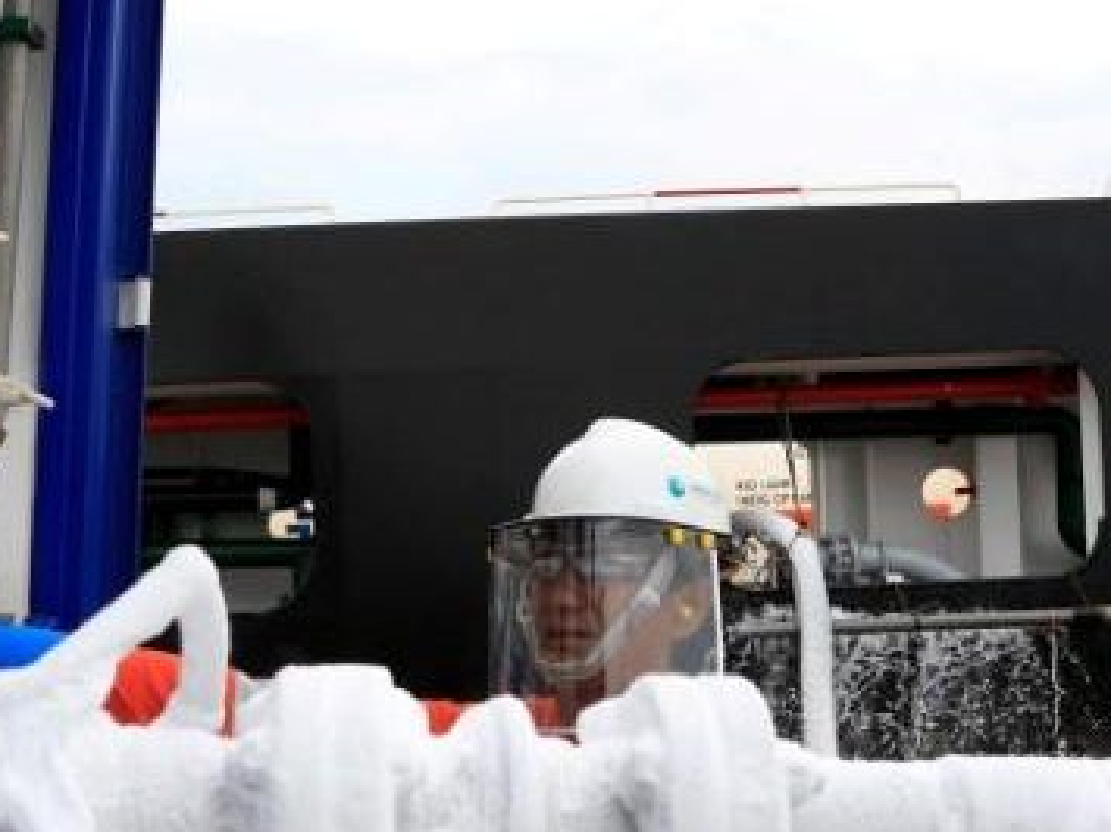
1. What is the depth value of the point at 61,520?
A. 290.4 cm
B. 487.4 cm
A
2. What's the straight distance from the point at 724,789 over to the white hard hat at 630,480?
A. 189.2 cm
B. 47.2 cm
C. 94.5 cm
A
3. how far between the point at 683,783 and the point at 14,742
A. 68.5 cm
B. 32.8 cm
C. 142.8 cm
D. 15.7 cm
B
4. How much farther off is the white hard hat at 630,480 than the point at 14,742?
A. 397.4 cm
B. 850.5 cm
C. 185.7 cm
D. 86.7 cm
C
